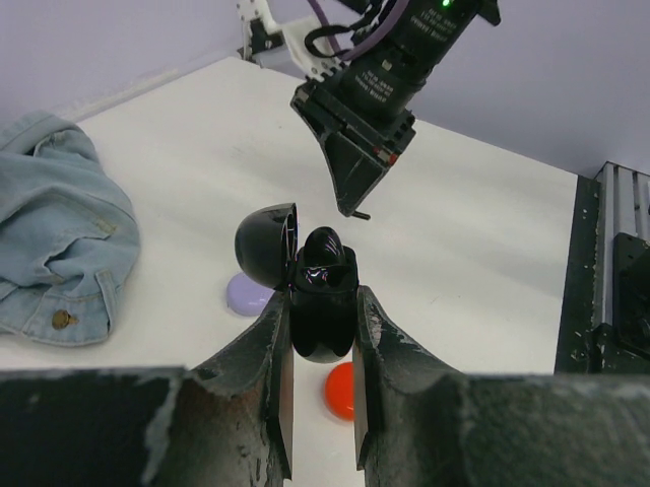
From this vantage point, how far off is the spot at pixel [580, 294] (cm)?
46.0
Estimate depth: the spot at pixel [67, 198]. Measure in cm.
38.9
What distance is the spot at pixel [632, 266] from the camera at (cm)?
46.6
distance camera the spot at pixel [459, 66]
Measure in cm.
69.5
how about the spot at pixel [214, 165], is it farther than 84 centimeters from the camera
No
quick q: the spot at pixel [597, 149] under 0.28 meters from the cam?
No
